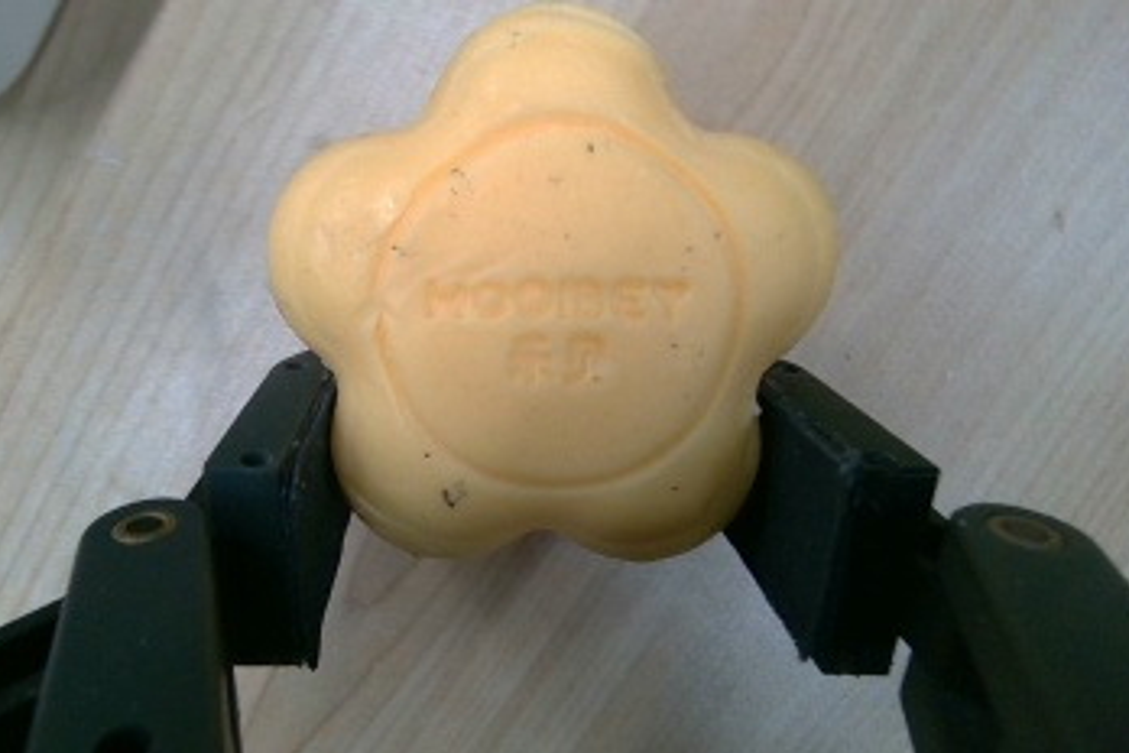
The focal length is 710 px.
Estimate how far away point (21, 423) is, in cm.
12.6
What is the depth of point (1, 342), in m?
0.12
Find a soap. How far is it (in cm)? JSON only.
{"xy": [553, 254], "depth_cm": 6.2}
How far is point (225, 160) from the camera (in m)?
0.12
